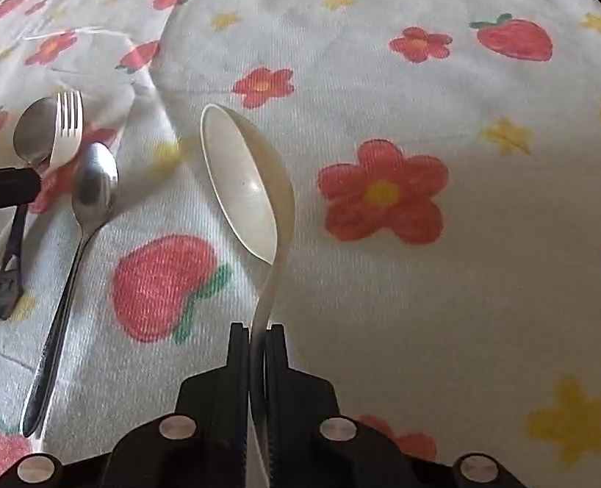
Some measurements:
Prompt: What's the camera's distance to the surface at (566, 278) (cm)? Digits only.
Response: 14.9

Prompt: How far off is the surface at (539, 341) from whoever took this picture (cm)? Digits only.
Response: 14.0

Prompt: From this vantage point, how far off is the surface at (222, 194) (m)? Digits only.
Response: 0.176

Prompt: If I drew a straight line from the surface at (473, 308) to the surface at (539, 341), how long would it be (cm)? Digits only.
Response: 2.8

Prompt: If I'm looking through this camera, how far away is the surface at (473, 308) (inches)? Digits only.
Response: 6.0

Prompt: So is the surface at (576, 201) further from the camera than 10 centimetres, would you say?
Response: Yes.

